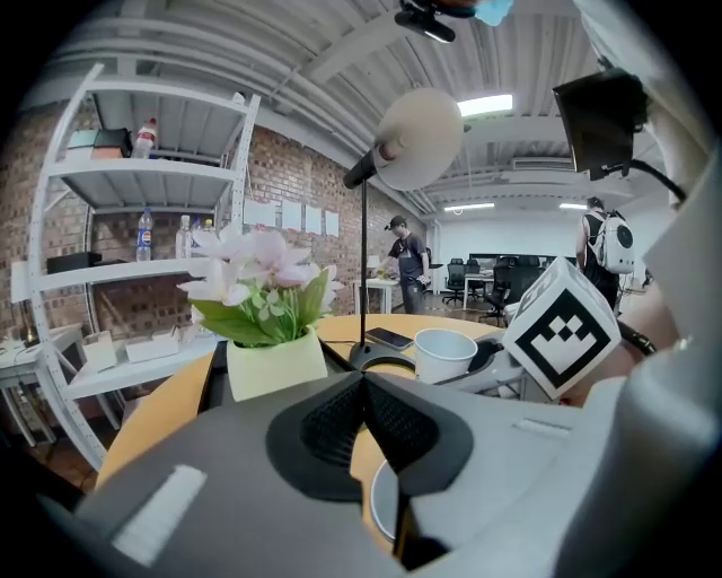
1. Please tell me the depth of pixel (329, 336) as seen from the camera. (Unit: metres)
Approx. 0.520 m
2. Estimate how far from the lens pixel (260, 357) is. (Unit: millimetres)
Approx. 149 mm
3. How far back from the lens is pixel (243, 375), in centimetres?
Approx. 14.1 cm
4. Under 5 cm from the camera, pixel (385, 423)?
No
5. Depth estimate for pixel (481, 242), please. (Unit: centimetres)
Approx. 363.0 cm
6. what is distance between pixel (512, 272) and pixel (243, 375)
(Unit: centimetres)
Approx. 280.1 cm
